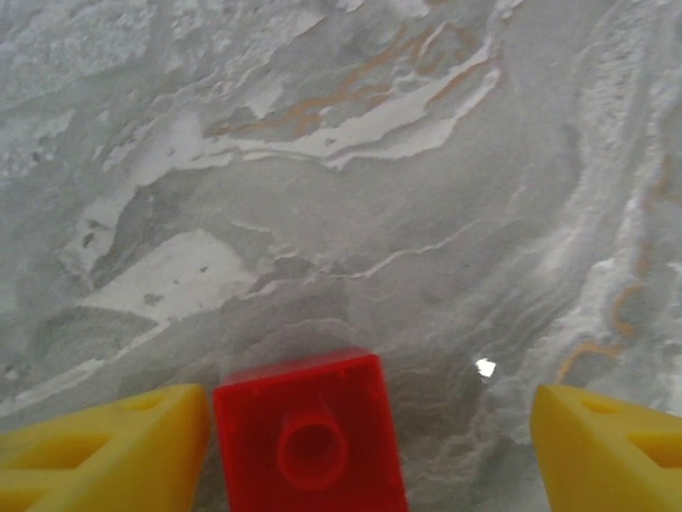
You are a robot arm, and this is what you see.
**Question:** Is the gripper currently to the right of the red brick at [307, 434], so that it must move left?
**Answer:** yes

